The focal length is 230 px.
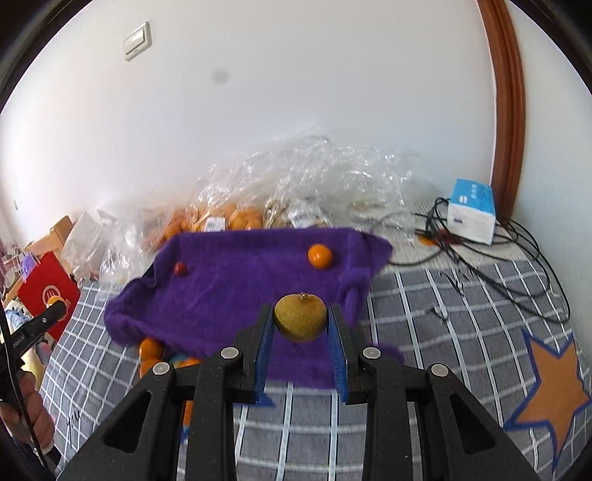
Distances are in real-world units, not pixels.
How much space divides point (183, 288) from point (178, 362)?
0.449 ft

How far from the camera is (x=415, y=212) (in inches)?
15.47

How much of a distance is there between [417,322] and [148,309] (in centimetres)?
37.5

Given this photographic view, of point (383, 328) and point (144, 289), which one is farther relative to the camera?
point (144, 289)

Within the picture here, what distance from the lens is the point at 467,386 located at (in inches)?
5.46

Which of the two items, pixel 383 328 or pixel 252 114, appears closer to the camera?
pixel 383 328

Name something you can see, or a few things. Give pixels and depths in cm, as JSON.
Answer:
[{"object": "small red fruit", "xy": [180, 268], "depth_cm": 33.8}, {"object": "small orange fruit", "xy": [319, 255], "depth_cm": 29.9}, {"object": "brownish-yellow fruit", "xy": [300, 316], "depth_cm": 10.7}]

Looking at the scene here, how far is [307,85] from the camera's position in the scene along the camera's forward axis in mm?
343

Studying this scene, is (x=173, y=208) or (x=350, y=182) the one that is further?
(x=173, y=208)

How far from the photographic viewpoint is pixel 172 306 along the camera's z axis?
11.55 inches

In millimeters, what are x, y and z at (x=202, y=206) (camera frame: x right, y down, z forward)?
(-205, -95, 440)

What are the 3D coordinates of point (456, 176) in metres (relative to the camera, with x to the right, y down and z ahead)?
(0.349, -0.168, 0.404)

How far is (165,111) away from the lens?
14.89 inches

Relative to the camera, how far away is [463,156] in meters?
0.37

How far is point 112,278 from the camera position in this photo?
0.35 m

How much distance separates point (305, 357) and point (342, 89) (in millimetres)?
434

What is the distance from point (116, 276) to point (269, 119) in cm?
44.8

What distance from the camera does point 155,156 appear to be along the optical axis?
0.45 meters
